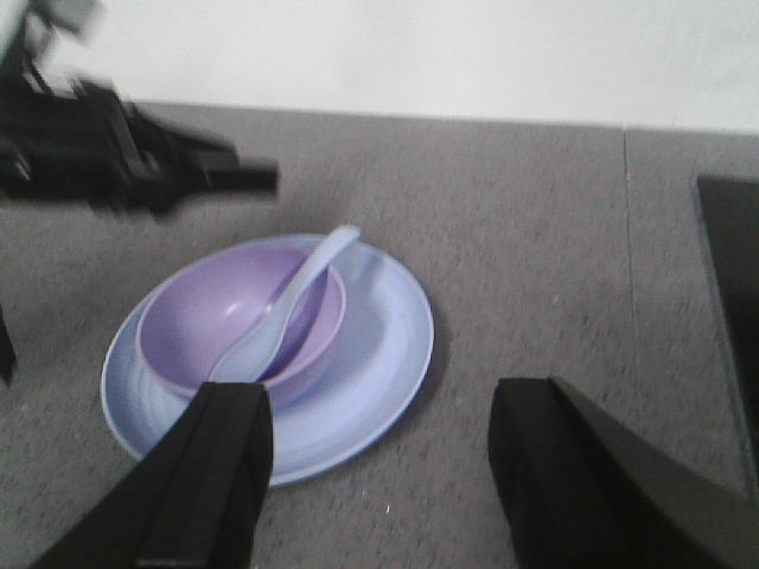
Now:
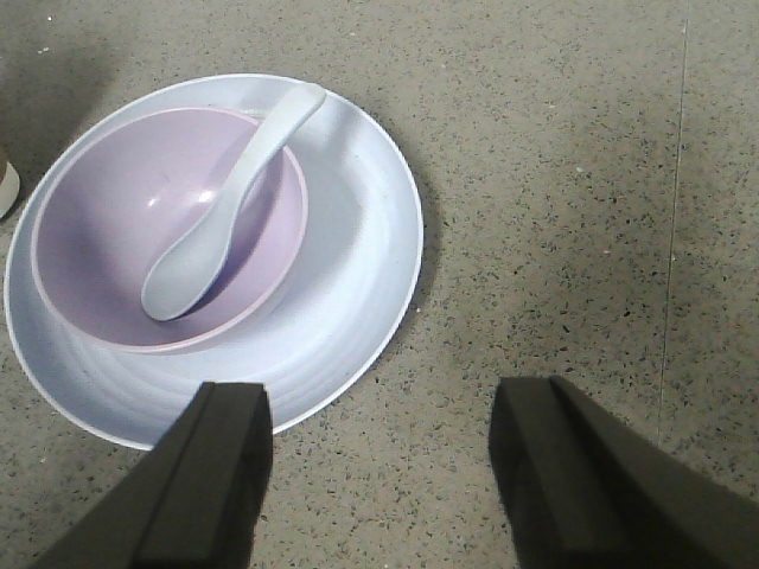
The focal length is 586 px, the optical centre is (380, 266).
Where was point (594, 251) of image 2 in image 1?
[572, 355]
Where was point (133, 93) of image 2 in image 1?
[210, 255]
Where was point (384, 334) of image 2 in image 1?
[405, 400]
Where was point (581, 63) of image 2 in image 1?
[550, 235]
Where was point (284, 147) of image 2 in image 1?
[329, 266]
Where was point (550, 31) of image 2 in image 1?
[525, 216]
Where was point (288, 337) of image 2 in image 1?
[325, 414]
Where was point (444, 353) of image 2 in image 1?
[454, 428]
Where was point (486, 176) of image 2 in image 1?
[482, 304]
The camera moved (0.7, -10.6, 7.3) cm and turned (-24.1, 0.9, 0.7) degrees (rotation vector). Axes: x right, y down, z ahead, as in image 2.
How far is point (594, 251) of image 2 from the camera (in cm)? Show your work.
Match in image 1: (572, 355)
Lens distortion: small
Without the rotation = (572, 355) rotated by (24.1, -0.9, -0.7) degrees = (566, 102)
Shift in y = 102 − 251 = -149 px
Pixels from centre = 102 − 266 = -164 px
Depth = (focal length × move down − pixels from centre × move ahead) ÷ shift = (586 × (-10.6) − (-164) × 7.3) ÷ (-149) = (-6211.6 − (-1197.2)) ÷ (-149) = -5014.4 ÷ (-149) = 33.7 cm
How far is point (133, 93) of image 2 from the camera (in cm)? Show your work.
Match in image 1: (210, 255)
Lens distortion: small
Without the rotation = (210, 255) rotated by (24.1, -0.9, -0.7) degrees = (180, -8)
Shift in y = -8 − 93 = -101 px
Pixels from centre = -8 − 266 = -274 px
Depth = (focal length × move down − pixels from centre × move ahead) ÷ shift = (586 × (-10.6) − (-274) × 7.3) ÷ (-101) = (-6211.6 − (-2000.2)) ÷ (-101) = -4211.4 ÷ (-101) = 41.7 cm
